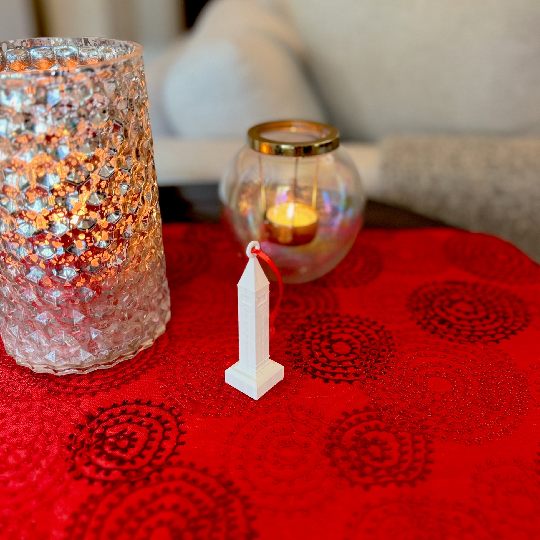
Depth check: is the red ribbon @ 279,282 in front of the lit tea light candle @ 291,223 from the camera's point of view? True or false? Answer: true
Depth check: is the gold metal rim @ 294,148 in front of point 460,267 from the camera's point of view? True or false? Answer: true
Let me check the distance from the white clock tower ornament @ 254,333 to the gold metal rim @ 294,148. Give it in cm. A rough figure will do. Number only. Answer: 14
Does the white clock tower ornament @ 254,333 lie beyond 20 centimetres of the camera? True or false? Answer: true
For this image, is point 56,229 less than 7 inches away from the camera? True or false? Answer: false
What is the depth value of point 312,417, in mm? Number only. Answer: 478
